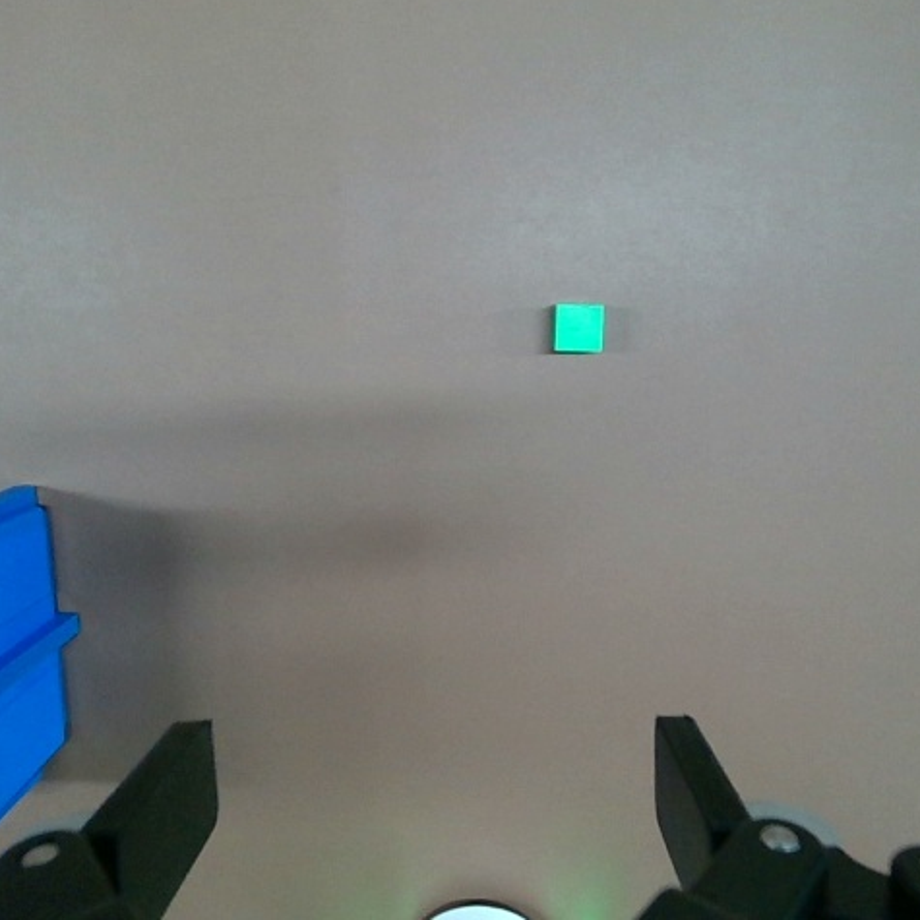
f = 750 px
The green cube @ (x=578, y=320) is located 44.0 cm from the end effector's fingertips.
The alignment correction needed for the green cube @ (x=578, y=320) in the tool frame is 8.5 cm to the right and 11.6 cm up.
